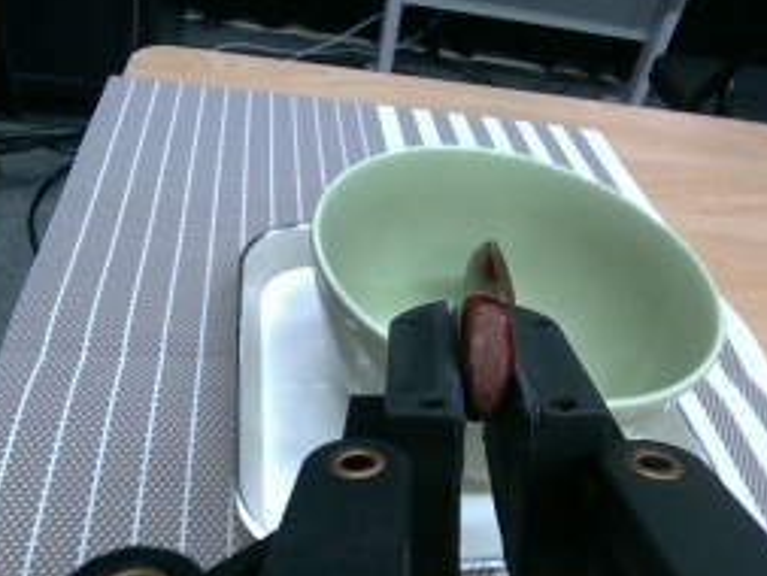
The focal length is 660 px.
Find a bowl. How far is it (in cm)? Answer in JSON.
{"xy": [607, 271], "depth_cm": 23.4}
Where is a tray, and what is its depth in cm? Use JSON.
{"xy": [292, 398], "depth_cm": 22.3}
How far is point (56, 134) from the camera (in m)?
1.318
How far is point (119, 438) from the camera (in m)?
0.202
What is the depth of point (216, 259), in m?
0.273
